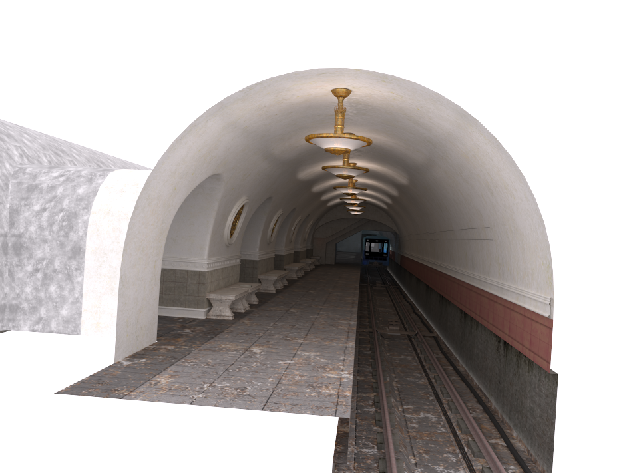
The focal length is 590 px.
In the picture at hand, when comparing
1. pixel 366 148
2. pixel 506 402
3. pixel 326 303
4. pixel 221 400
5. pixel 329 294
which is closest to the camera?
pixel 221 400

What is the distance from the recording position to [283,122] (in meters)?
10.3

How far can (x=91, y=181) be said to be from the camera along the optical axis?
10079 mm

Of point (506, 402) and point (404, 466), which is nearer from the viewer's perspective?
point (404, 466)

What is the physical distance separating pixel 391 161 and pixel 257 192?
352cm

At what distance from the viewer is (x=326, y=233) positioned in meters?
37.4

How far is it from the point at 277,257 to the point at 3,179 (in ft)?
48.6

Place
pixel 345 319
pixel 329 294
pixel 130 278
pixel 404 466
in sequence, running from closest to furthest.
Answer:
1. pixel 404 466
2. pixel 130 278
3. pixel 345 319
4. pixel 329 294

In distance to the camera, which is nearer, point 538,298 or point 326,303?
point 538,298

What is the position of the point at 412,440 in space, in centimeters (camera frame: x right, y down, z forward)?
(146, 306, 886)

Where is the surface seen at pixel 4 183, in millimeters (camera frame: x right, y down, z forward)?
(-5194, -880, 9887)

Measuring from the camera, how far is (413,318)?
21.9 metres

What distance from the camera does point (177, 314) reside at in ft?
40.0

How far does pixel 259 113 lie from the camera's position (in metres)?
9.11

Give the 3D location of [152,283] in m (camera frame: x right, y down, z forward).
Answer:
(-2.50, 0.72, 9.07)

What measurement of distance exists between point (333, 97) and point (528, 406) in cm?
545

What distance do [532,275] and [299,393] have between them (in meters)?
3.74

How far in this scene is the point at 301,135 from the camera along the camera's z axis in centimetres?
1189

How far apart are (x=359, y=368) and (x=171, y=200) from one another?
6069 mm

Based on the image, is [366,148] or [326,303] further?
[326,303]

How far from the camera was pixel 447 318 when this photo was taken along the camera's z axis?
54.8ft

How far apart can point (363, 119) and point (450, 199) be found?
3.54 metres

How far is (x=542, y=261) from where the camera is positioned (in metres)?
7.77
